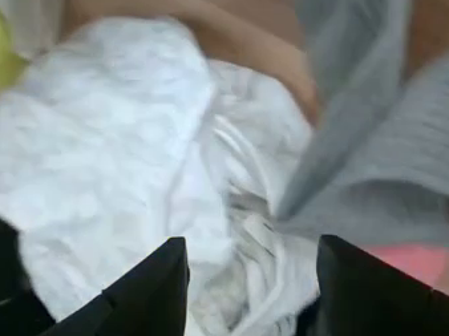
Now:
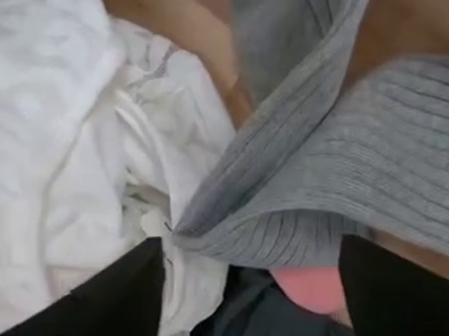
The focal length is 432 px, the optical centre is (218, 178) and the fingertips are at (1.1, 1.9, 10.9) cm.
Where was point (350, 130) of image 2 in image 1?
[411, 114]
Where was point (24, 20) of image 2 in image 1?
[142, 71]
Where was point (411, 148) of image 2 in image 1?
out of view
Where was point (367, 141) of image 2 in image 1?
[428, 121]
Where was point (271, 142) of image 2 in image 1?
[344, 131]
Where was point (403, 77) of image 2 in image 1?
out of view
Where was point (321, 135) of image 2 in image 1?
[386, 121]
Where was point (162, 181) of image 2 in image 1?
[260, 187]
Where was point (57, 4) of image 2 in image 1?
[164, 56]
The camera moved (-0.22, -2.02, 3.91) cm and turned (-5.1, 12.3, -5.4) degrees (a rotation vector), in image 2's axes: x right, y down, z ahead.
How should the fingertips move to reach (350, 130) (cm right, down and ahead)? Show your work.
In image 1: (411, 114)
Lens distortion: small
Corrected for the turn = (411, 114) rotated by (5.1, -12.3, 5.4) degrees = (317, 93)
Parallax in y = 93 − 130 = -37 px
Pixels from centre = 93 − 178 = -85 px
Depth = (focal length × move down − pixels from centre × move ahead) / parallax = (432 × (-2.02) − (-85) × 3.91) / (-37) = (-872.64 − (-332.35)) / (-37) = -540.29 / (-37) = 14.6 cm
Right of the camera = (x − centre x) × depth / focal length = (350 − 218) × 14.6 / 432 = 4.5 cm
Down from the camera = (y − centre y) × depth / focal length = (130 − 178) × 14.6 / 432 = -1.6 cm
From the fingertips = (right, down, depth) − fingertips = (4.5, -1.6, 14.6) − (1.1, 1.9, 10.9) = (3.4, -3.5, 3.7) cm
Between the fingers? no
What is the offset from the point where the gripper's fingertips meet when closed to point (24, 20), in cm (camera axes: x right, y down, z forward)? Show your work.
In image 1: (142, 71)
Lens distortion: small
Corrected for the turn = (142, 71) rotated by (5.1, -12.3, 5.4) degrees = (51, 9)
Parallax in x = 51 − 24 = 27 px
Pixels from centre = 51 − 218 = -167 px
Depth = (focal length × move right − pixels from centre × move ahead) / parallax = (432 × (-0.22) − (-167) × 3.91) / 27 = (-95.04 − (-652.97)) / 27 = 557.93 / 27 = 20.7 cm
Right of the camera ≈ -9.4 cm
Down from the camera ≈ -7.7 cm
From the fingertips = (right, down, depth) − fingertips = (-9.4, -7.7, 20.7) − (1.1, 1.9, 10.9) = (-10.5, -9.6, 9.8) cm
Between the fingers? no
